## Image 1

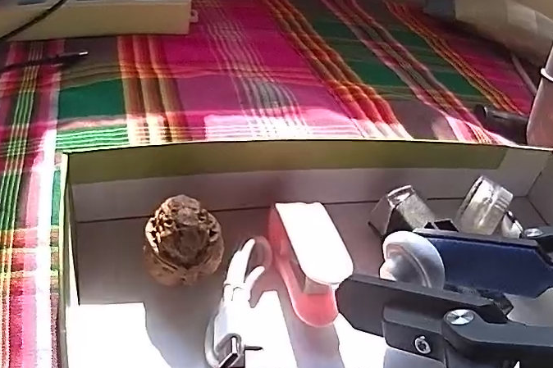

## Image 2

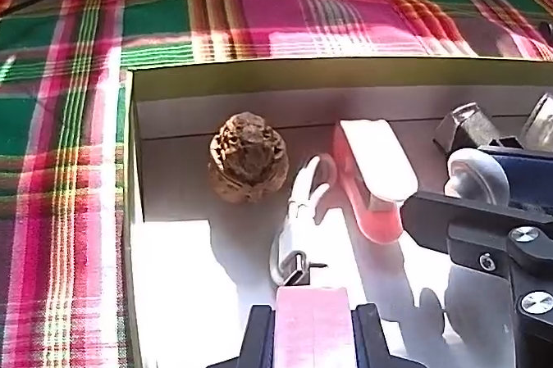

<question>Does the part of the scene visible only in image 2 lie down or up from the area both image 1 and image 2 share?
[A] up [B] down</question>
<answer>B</answer>
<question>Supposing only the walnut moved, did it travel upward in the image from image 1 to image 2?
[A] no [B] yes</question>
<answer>B</answer>
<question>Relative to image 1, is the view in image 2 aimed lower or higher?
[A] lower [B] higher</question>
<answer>A</answer>
